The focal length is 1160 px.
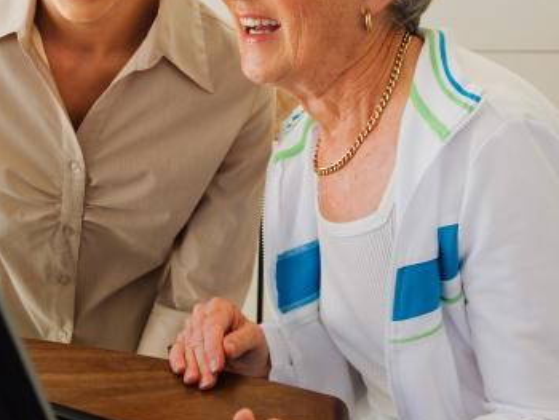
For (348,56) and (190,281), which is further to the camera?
(190,281)

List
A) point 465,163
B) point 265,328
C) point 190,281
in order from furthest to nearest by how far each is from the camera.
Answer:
1. point 190,281
2. point 265,328
3. point 465,163

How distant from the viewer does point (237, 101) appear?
1.56 metres

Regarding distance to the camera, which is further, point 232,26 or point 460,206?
point 232,26

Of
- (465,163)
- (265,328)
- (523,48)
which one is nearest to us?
(465,163)

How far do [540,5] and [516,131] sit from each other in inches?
56.5

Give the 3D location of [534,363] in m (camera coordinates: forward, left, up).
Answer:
(1.04, -0.23, -0.14)

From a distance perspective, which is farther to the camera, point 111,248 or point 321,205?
point 111,248

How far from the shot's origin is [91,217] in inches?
60.9

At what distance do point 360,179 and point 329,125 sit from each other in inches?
3.6

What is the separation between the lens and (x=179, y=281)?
158 cm

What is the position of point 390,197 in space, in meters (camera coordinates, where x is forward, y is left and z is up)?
(1.14, -0.11, 0.01)

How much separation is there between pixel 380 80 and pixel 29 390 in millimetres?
724

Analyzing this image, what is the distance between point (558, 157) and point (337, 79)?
0.27 m

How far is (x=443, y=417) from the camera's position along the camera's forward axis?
114 centimetres

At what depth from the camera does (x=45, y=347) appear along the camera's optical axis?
3.87 feet

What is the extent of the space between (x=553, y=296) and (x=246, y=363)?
14.8 inches

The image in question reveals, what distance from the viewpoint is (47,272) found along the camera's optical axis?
158 cm

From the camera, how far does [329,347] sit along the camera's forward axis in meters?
1.28

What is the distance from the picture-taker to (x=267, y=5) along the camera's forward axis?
47.3 inches

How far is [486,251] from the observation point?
1056 millimetres

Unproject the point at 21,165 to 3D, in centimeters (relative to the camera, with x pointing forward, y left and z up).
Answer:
(153, 35, 6)

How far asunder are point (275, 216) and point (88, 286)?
418mm
